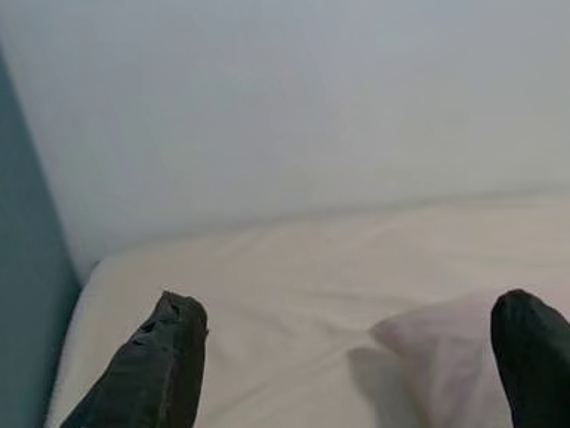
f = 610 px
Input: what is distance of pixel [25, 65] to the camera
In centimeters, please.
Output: 76.4 cm.
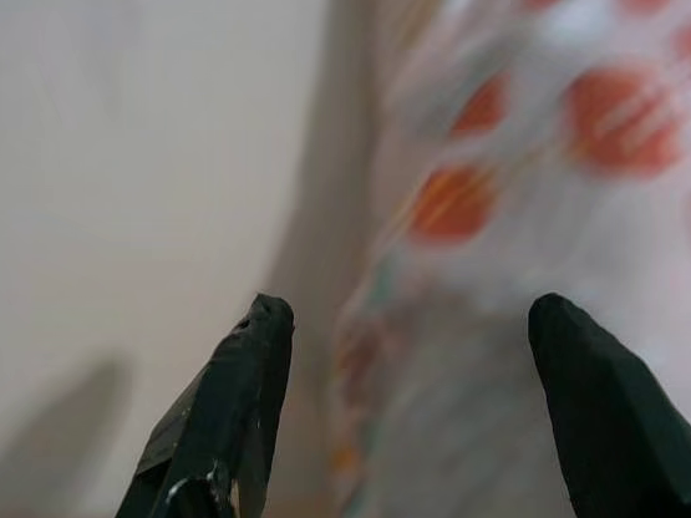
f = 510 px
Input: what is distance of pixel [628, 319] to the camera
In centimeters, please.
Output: 10.3 cm.
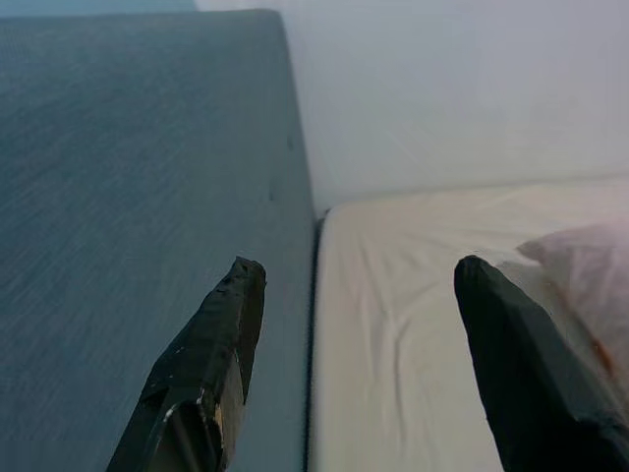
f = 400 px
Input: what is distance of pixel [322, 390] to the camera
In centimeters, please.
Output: 56.9 cm.
